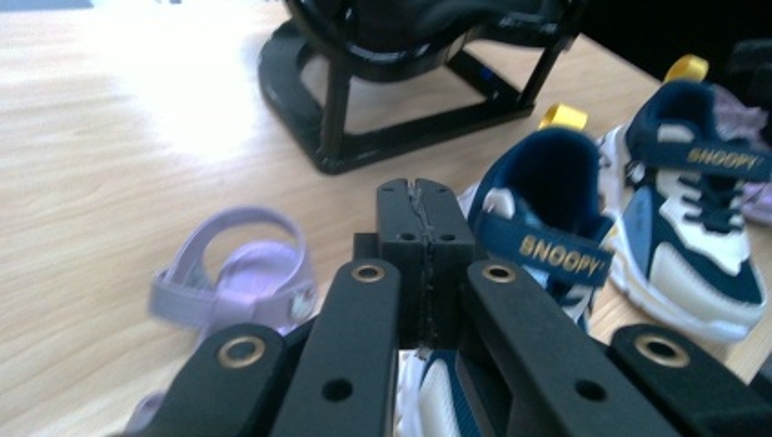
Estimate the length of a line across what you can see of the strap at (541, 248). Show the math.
True span ≈ 1.9 cm
Endpoints: (535, 268), (548, 228)
Span in pixels = √((548 − 535)² + (268 − 228)²) = 42 px
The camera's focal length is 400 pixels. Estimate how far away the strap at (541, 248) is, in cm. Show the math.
Distance = focal length × true span ÷ span in pixels = 400 × 1.9 ÷ 42 = 18.1 cm
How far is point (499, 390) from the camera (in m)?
0.072
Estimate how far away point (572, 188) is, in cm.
24.2
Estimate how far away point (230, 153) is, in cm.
31.1
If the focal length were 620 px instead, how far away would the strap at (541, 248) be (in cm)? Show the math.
Distance = focal length × true span ÷ span in pixels = 620 × 1.9 ÷ 42 = 28.0 cm
